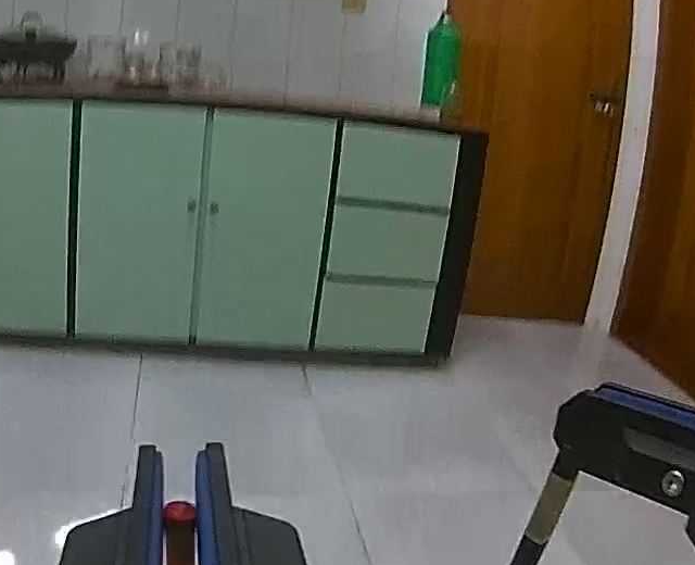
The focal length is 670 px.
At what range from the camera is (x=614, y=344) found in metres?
2.67

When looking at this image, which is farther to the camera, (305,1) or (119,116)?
(305,1)

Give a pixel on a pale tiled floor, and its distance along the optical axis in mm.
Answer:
[15, 423], 1437 mm

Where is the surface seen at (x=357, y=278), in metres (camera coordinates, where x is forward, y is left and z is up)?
(1.987, -0.031, 0.011)

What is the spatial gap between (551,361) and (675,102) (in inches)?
48.39

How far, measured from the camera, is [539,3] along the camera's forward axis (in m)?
2.42

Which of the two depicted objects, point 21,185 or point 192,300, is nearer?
point 21,185

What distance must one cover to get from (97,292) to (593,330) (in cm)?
209.2

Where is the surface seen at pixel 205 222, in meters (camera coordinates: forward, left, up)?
(1.833, 0.395, 0.170)

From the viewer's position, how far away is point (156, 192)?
5.818ft

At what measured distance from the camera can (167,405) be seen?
166.4cm

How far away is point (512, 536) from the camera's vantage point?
1.38 meters

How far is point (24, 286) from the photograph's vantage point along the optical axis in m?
1.76

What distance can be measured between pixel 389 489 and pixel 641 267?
70.69 inches

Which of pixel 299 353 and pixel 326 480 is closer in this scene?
pixel 326 480

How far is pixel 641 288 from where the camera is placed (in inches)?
107.99

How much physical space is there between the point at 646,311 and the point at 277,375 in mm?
1777

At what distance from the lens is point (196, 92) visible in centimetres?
175.8
